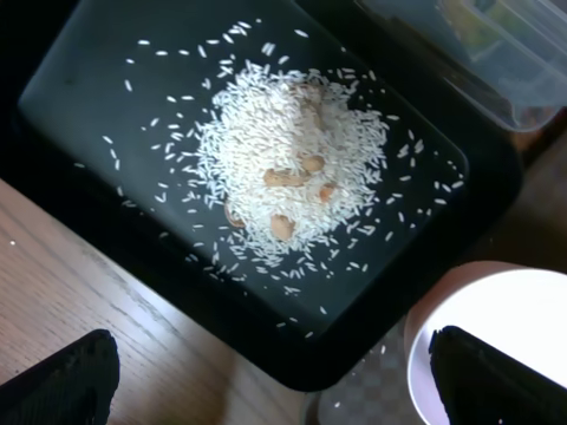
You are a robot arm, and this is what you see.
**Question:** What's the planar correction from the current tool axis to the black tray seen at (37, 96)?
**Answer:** Left by 145 mm / up by 34 mm.

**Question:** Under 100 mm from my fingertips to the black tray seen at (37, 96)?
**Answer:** No.

